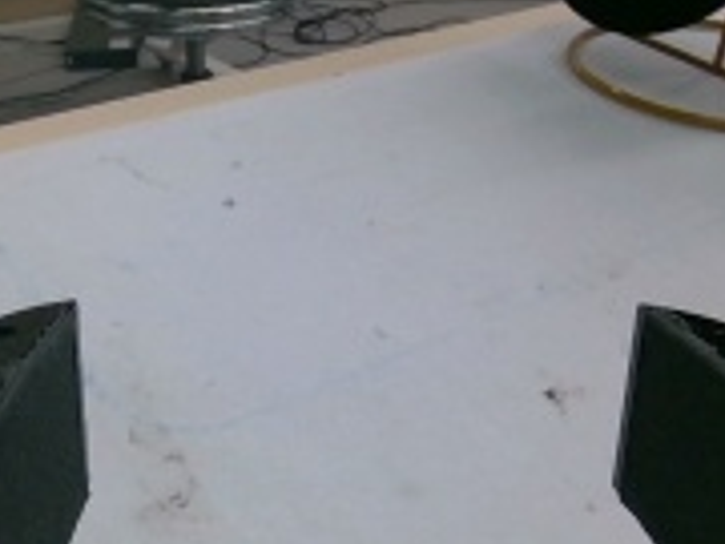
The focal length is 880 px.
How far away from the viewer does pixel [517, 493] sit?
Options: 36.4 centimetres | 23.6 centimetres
23.6 centimetres

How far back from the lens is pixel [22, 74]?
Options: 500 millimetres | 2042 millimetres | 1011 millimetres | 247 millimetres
2042 millimetres

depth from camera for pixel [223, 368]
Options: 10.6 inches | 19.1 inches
10.6 inches

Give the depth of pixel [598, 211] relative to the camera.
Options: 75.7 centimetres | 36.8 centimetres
36.8 centimetres

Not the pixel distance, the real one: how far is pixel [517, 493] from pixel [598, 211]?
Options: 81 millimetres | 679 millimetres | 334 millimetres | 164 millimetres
164 millimetres

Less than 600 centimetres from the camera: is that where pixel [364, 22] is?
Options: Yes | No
Yes

